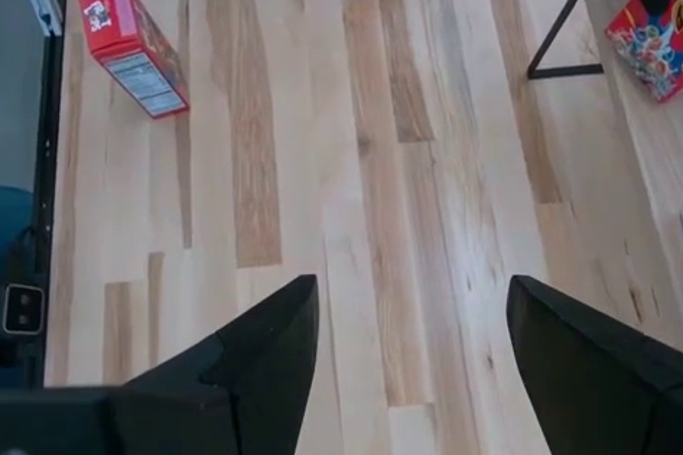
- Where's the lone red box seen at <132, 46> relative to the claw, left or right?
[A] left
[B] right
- A
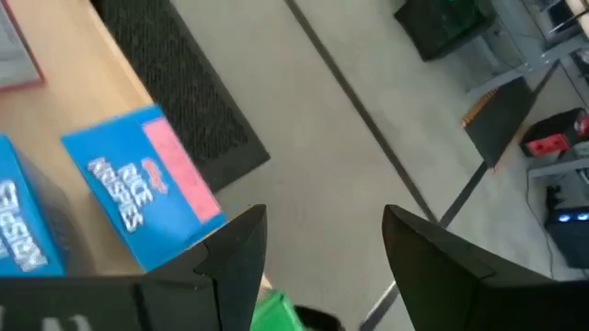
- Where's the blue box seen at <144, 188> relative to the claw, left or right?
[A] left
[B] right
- A
